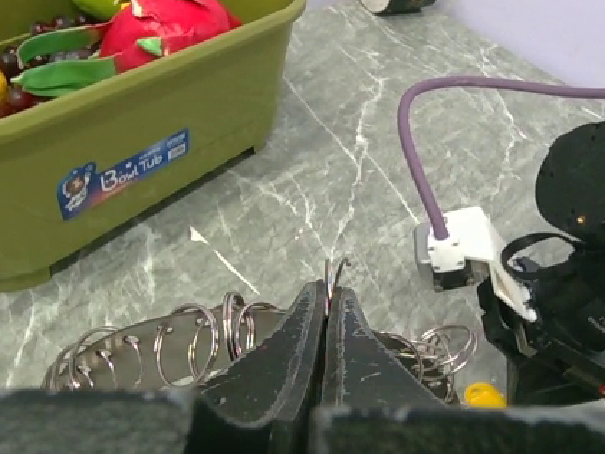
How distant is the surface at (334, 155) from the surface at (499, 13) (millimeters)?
approx. 469 millimeters
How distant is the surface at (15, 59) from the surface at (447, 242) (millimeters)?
approx. 473 millimeters
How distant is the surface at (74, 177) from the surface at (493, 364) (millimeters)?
approx. 355 millimeters
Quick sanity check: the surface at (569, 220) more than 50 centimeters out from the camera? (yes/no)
no
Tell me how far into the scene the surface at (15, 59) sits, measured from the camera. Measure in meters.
approx. 0.569 meters
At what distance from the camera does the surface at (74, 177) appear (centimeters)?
approx. 41.2 centimeters
